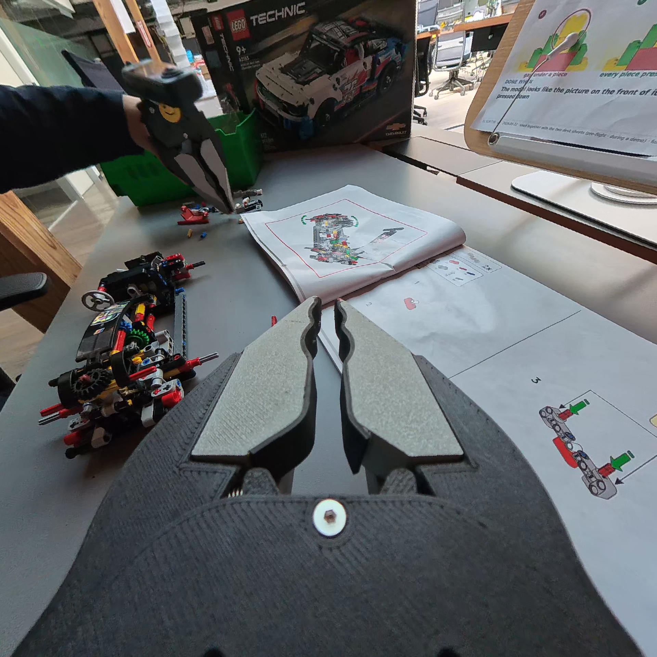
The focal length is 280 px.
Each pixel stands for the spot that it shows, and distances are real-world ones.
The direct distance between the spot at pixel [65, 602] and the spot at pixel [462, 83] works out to 5.78 m.
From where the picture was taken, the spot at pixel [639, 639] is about 0.10 m away.
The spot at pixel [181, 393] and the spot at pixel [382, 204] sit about 0.34 m from each other.
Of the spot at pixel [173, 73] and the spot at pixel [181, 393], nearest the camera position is the spot at pixel [181, 393].
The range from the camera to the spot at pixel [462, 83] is 4.06 m.
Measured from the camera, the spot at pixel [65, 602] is 0.04 m away.
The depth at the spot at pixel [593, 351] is 0.19 m.
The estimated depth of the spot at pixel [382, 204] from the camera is 0.39 m.
